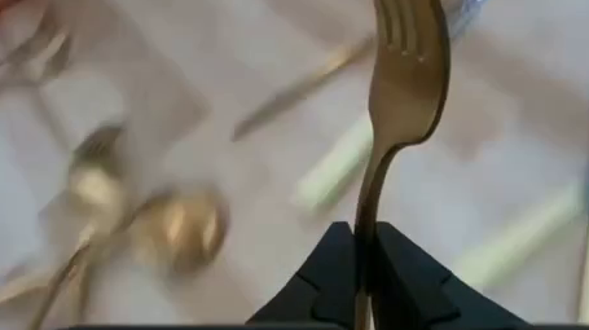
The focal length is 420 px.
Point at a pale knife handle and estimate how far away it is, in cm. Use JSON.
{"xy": [488, 263], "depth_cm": 20.9}
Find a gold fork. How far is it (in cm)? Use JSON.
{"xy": [411, 78], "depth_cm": 8.4}
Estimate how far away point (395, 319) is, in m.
0.074
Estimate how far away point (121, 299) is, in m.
0.237
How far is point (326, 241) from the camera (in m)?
0.092
